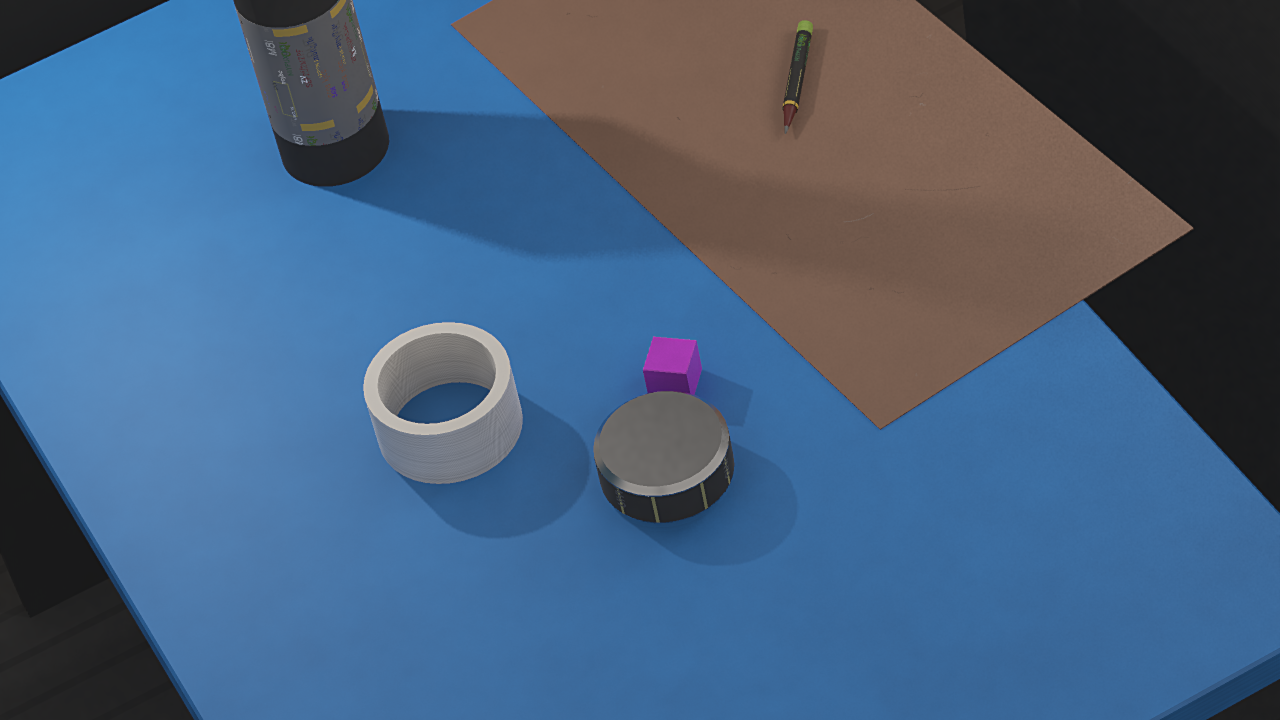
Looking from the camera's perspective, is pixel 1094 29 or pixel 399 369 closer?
pixel 399 369

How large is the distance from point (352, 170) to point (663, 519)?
0.392 metres

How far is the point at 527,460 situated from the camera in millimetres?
2351

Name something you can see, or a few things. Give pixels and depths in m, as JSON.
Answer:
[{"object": "can", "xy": [664, 456], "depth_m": 2.291}, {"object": "cube", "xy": [672, 365], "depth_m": 2.348}]

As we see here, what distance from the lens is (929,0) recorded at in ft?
11.628

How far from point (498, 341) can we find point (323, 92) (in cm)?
23.8

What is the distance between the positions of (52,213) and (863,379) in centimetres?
59.5

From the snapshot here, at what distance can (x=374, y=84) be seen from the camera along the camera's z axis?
2.524 meters

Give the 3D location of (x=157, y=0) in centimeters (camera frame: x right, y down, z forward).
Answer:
(-36.8, -27.4, 283.3)

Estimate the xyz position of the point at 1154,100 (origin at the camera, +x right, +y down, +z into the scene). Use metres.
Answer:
(0.395, -0.199, 2.856)

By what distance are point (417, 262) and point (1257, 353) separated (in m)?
0.761

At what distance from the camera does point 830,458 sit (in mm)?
2317

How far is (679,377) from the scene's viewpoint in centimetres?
234.7

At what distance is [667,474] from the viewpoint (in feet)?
7.483

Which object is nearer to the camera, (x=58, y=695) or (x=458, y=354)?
(x=458, y=354)

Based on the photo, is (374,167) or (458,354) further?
(374,167)

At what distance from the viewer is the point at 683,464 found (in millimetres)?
2284

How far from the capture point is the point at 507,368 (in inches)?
92.14
